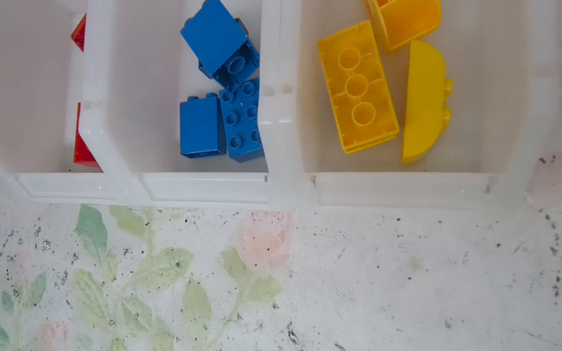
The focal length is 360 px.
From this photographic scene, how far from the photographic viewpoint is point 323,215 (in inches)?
9.98

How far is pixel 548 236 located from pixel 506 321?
0.053m

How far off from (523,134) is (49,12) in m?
0.365

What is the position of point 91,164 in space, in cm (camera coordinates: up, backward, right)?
(0.8, -29.6, -15.9)

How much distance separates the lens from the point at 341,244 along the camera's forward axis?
0.247 meters

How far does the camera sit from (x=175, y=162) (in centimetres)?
28.8

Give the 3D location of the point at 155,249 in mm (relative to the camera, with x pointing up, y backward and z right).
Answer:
(-57, -288, -104)

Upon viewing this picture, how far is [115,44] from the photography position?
230 millimetres

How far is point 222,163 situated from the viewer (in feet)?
0.912

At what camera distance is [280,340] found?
0.250 m

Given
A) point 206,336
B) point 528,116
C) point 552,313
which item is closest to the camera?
point 528,116

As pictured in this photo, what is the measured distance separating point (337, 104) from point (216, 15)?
0.093m

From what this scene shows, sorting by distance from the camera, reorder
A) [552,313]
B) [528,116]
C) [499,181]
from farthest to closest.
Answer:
1. [552,313]
2. [499,181]
3. [528,116]

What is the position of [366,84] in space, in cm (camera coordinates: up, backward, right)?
(4.7, -21.0, 4.8)

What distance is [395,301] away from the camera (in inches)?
9.15

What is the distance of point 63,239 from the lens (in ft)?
1.040

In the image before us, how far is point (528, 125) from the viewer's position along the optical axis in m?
0.161

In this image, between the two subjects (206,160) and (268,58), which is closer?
(268,58)

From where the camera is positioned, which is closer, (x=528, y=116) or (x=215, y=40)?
(x=528, y=116)

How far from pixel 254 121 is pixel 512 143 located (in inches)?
5.95

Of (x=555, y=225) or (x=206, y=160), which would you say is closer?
(x=555, y=225)

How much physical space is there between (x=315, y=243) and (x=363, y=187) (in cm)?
6.3

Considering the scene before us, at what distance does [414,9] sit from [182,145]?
17.4cm
